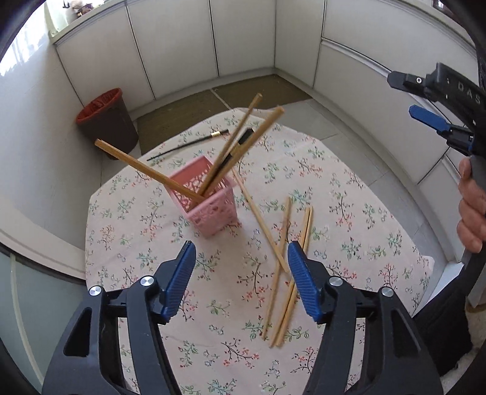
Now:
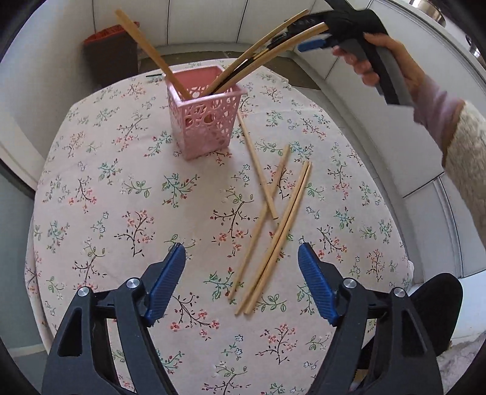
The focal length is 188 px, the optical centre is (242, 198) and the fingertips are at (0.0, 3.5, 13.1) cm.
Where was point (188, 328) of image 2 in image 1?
[236, 362]
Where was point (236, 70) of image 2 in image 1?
[222, 164]
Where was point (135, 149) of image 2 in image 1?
[162, 236]
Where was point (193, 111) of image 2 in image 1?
[198, 214]
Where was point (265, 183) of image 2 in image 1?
[274, 242]
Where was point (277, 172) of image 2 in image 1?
[283, 228]
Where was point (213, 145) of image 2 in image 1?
[224, 221]
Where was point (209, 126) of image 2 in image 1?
[215, 214]
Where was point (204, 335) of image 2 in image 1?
[249, 365]
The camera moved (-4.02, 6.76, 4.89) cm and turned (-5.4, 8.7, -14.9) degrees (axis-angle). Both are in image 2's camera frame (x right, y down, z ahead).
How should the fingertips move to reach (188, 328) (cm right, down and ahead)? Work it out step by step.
Same point in image 1: (236, 362)
Lens distortion: too large to triangulate
Estimated depth: about 16.2 cm
Right of the camera: about -6.0 cm
Down from the camera: about 14.2 cm
From the fingertips = (right, down, depth) - fingertips = (-6.0, 14.2, 16.2) - (0.0, 3.5, 13.1) = (-6.0, 10.7, 3.1) cm
Between the fingers? no
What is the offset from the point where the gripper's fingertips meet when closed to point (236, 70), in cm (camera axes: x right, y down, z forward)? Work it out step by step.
Same point in image 1: (222, 164)
Lens distortion: too large to triangulate
Estimated depth: about 16.7 cm
Right of the camera: about -0.7 cm
Down from the camera: about -13.8 cm
From the fingertips = (right, down, depth) - fingertips = (-0.7, -13.8, 16.7) - (0.0, 3.5, 13.1) = (-0.7, -17.3, 3.6) cm
Between the fingers? no
